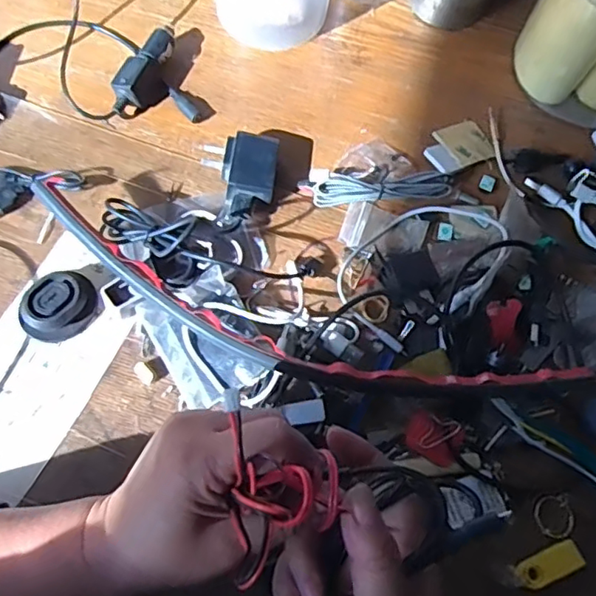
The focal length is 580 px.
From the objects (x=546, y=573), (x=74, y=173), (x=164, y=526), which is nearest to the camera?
(x=164, y=526)

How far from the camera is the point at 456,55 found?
1.624 feet

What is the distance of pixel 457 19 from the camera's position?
1.650 ft

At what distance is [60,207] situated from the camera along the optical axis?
0.37 metres

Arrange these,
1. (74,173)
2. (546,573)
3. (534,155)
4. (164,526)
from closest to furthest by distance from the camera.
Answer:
(164,526), (546,573), (74,173), (534,155)

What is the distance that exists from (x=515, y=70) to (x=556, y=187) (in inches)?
4.48

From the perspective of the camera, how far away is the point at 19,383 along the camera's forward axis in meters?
0.36

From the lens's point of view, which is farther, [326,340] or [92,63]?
[92,63]

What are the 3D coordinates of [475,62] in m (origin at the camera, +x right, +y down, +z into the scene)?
(0.145, -0.193, 0.495)

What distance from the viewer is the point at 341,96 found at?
0.47 m

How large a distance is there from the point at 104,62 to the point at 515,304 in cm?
36.1

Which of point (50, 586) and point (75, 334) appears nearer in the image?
point (50, 586)

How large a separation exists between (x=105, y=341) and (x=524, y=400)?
0.28 m

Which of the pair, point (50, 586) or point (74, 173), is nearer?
point (50, 586)

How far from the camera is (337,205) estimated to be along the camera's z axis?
16.99 inches

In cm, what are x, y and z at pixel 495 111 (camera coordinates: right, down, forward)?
(15.8, -14.9, 48.3)

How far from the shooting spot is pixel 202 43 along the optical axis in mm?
477

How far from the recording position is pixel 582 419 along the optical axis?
0.39 meters

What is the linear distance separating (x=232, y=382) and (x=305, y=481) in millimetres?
160

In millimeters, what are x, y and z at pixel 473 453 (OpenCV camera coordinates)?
(111, 98, 370)

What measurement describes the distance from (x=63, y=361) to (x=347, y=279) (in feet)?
0.65

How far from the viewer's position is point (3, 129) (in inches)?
16.89

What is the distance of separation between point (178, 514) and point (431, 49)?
42.6 centimetres
